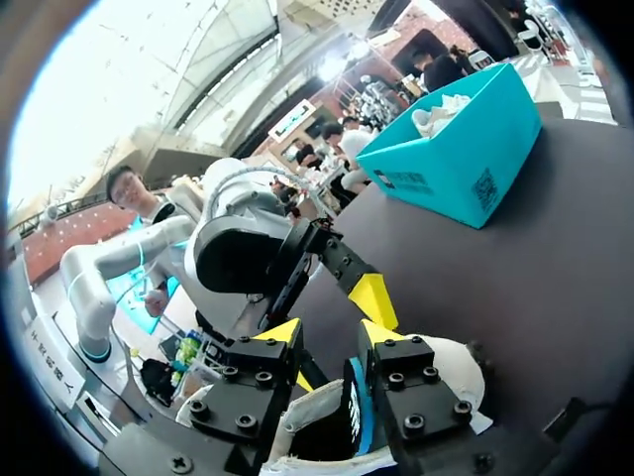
> Estimate how far from the lens the spot at pixel (233, 301) is.
approximately 32.5 inches
> distance camera the spot at pixel (479, 195)
approximately 8.3 inches
> The spot at pixel (175, 150) and the spot at pixel (234, 394): distance?
approximately 245.9 inches
> The spot at pixel (257, 84) or the spot at pixel (175, 150), farther from camera?
the spot at pixel (257, 84)
> Please tell me the depth of the spot at pixel (234, 394) as seen from the camera.
approximately 2.2 inches
> what depth is the spot at pixel (190, 373) at
approximately 50.9 inches
